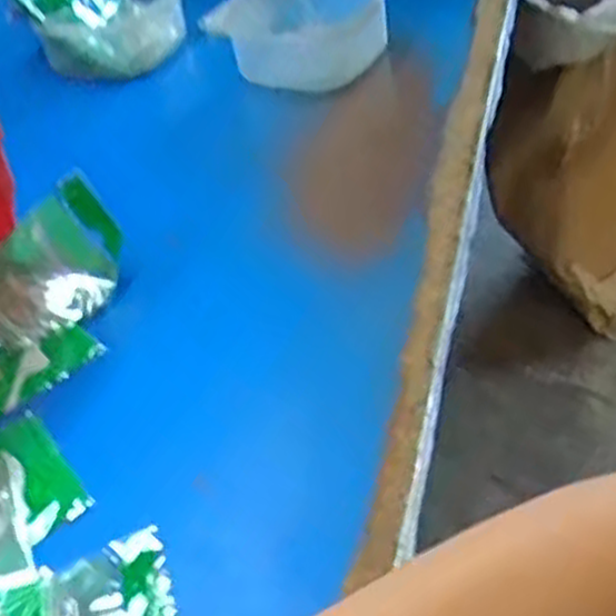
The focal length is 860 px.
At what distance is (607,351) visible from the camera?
169.2cm

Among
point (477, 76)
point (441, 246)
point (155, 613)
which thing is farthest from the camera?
point (477, 76)

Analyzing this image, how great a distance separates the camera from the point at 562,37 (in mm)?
1615

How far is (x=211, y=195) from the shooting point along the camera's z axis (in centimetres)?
82.7

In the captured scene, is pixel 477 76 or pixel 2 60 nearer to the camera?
pixel 477 76

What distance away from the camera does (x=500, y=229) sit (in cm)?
182.0

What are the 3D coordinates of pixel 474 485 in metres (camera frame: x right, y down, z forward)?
(0.280, 0.300, 1.466)

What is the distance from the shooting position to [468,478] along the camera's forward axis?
58.04 inches

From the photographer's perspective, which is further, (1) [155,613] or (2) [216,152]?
(2) [216,152]

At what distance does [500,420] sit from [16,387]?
1084mm

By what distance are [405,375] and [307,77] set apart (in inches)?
20.15

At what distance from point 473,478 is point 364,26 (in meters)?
0.798

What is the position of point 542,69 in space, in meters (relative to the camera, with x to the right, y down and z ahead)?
(0.471, -0.481, 1.758)

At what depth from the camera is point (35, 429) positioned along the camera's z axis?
0.606 meters

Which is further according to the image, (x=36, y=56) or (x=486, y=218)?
(x=486, y=218)

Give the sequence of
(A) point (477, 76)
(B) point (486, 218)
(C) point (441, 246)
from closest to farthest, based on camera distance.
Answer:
1. (C) point (441, 246)
2. (A) point (477, 76)
3. (B) point (486, 218)

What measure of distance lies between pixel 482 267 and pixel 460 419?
461mm

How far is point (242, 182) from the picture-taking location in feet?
2.742

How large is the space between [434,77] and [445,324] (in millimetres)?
482

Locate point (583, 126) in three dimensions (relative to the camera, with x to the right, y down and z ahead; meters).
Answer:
(0.598, -0.395, 1.901)

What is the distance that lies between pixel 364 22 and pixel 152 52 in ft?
0.884

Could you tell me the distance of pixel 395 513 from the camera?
0.537m

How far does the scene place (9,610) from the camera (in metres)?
0.492
